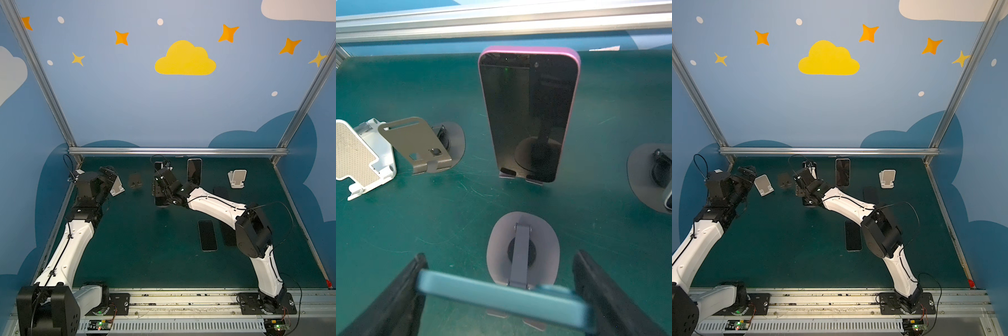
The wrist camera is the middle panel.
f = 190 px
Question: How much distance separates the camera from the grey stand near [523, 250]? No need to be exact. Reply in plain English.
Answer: Looks like 21 cm.

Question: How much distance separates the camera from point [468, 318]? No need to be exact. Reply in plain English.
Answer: Looks like 22 cm.

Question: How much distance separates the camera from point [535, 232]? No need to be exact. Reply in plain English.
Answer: Looks like 23 cm.

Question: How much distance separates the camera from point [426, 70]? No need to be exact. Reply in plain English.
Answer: Looks like 37 cm.

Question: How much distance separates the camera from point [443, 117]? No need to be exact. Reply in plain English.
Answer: Looks like 32 cm.

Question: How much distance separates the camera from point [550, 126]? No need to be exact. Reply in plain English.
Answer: Looks like 16 cm.

